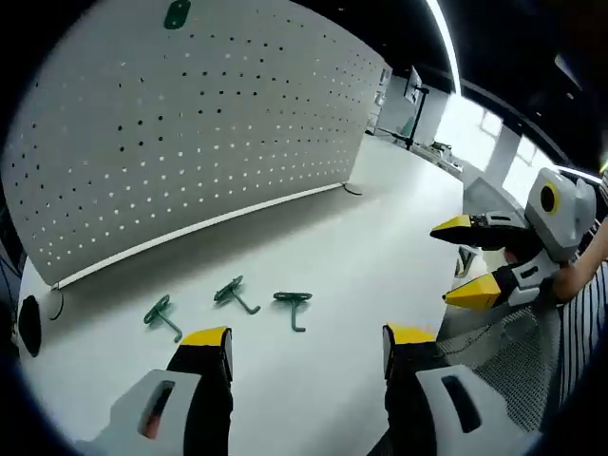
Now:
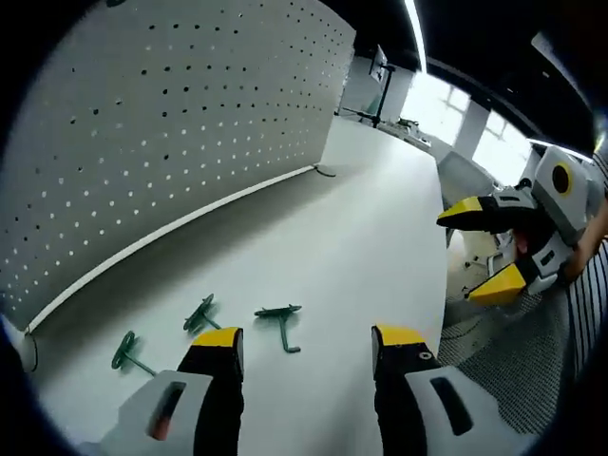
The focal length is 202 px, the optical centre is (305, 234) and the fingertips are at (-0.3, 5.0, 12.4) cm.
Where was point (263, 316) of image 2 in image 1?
[280, 299]
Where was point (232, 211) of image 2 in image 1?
[262, 217]
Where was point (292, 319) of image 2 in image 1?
[302, 305]
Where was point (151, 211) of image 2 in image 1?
[184, 210]
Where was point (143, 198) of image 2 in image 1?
[178, 198]
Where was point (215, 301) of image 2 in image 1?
[243, 282]
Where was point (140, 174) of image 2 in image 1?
[176, 179]
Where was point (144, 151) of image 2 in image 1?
[182, 160]
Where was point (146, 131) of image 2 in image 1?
[185, 144]
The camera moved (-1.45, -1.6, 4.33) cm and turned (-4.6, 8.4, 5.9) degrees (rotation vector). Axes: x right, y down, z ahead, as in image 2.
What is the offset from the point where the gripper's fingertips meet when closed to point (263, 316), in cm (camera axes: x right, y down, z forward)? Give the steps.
Match in image 1: (280, 299)
Lens distortion: too large to triangulate
Depth by eye ≈ 17.9 cm
Right of the camera ≈ -4.0 cm
Down from the camera ≈ 7.9 cm
Offset = (right, down, depth) - fingertips = (-4.0, 7.9, 17.9) - (-0.3, 5.0, 12.4) = (-3.7, 2.9, 5.5) cm
Would the fingertips close on that exact spot? no
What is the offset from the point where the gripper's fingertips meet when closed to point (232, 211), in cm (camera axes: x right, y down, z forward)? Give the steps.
Match in image 1: (262, 217)
Lens distortion: small
With the camera's turn undone = (262, 217) rotated by (4.6, -8.4, -5.9) degrees = (227, 206)
Disparity in x = 227 - 232 = -5 px, too small to triangulate
Depth by eye ≈ 28.8 cm
Right of the camera ≈ -11.0 cm
Down from the camera ≈ -3.4 cm
Offset = (right, down, depth) - fingertips = (-11.0, -3.4, 28.8) - (-0.3, 5.0, 12.4) = (-10.7, -8.4, 16.4) cm
Would the fingertips close on that exact spot? no
